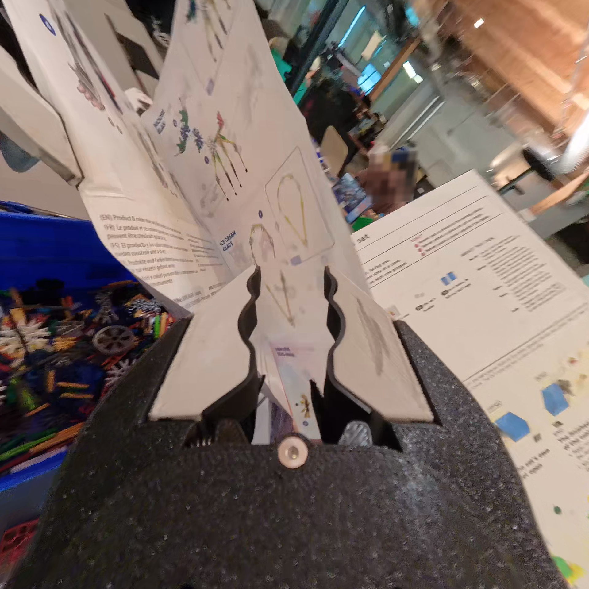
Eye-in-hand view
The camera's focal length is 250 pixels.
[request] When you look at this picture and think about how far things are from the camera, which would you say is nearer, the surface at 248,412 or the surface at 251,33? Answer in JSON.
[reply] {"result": "surface at 248,412"}
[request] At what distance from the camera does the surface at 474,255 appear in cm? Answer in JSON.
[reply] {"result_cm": 29.2}
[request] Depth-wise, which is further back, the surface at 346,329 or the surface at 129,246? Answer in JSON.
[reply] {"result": "surface at 129,246"}
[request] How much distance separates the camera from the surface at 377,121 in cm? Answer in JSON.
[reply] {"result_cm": 473.0}
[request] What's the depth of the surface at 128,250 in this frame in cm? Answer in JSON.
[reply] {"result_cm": 12.2}
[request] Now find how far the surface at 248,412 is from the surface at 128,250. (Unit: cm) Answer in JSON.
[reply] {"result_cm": 10.0}
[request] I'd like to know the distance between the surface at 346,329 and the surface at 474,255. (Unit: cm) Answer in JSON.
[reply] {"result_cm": 28.6}
